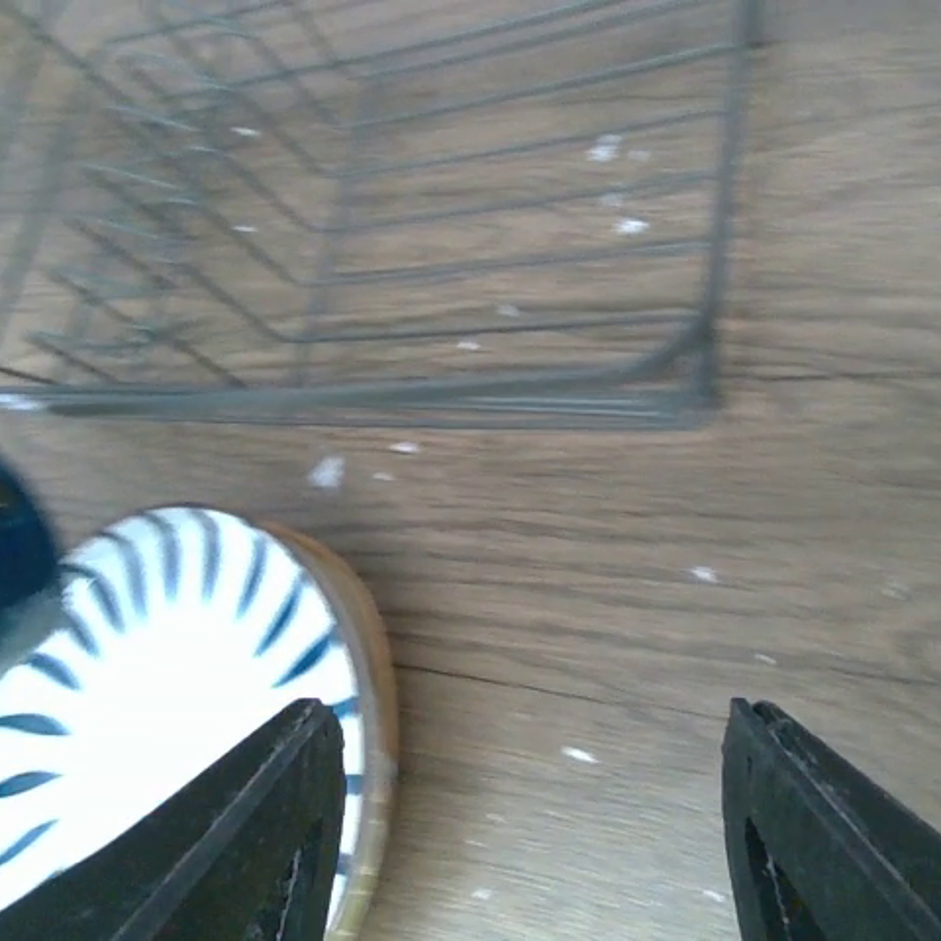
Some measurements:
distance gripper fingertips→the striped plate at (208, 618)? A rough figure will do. 24 centimetres
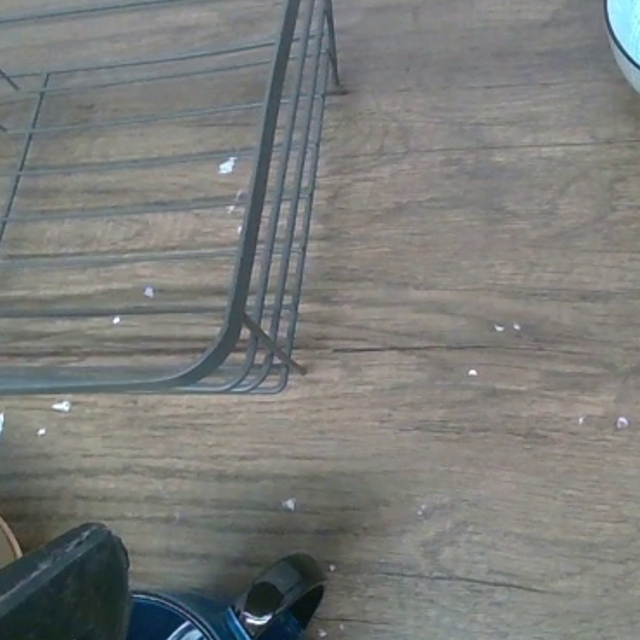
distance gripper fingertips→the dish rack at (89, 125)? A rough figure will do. 41 centimetres
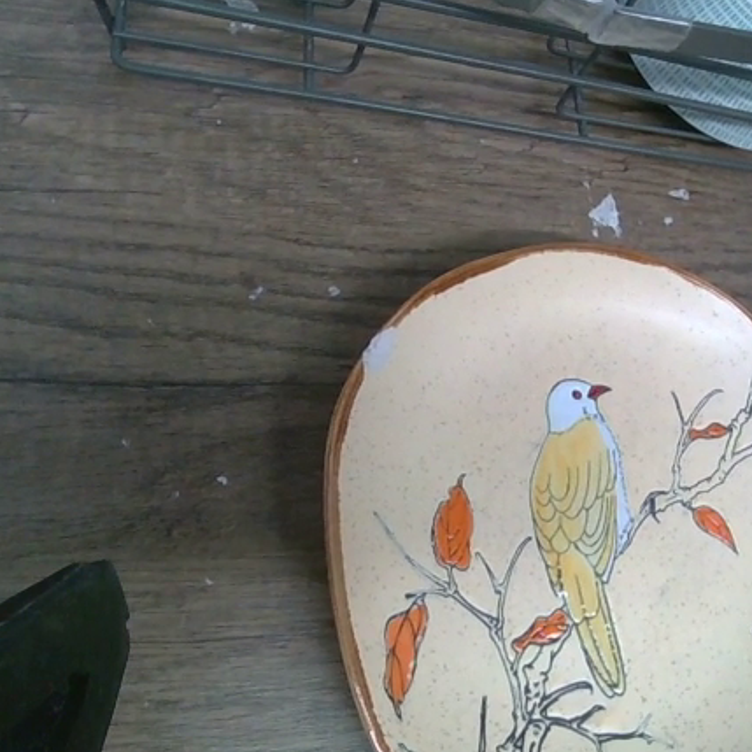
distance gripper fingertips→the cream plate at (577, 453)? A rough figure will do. 15 centimetres
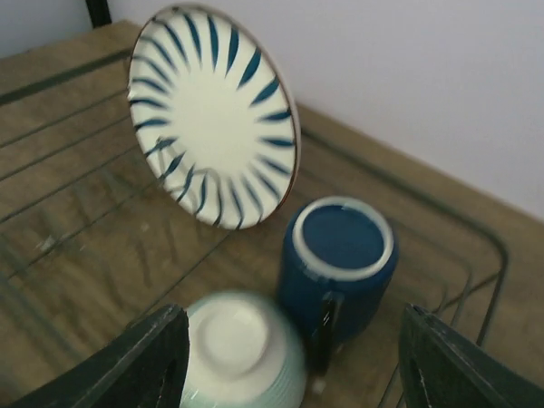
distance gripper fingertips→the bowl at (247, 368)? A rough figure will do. 14 centimetres
